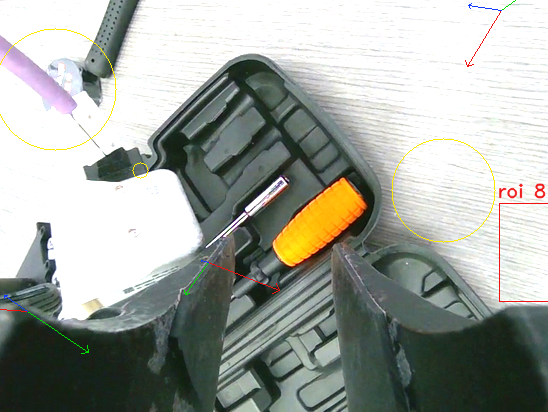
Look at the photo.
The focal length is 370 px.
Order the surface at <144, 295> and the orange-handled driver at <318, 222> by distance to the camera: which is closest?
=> The surface at <144, 295>
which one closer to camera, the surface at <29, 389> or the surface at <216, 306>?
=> The surface at <29, 389>
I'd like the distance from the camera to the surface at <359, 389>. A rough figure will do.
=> Around 9 cm
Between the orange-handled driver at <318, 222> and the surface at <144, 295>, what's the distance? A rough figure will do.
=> Around 15 cm
